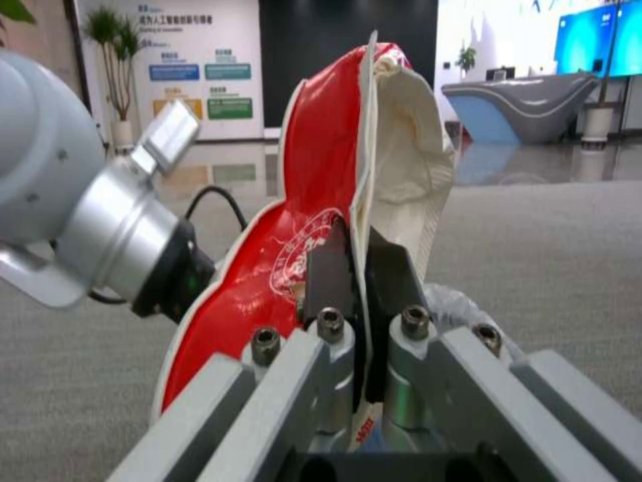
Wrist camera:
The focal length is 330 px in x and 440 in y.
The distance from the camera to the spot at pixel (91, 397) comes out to 82.5 cm.
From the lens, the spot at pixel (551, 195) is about 262.9 cm away.
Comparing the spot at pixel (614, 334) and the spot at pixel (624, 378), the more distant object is the spot at pixel (614, 334).
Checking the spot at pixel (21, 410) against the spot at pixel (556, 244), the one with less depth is the spot at pixel (21, 410).
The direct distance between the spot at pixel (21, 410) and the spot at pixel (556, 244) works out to 212.4 cm.
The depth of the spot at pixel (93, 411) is 79.1 cm.
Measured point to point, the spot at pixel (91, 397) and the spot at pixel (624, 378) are 134.8 cm apart.
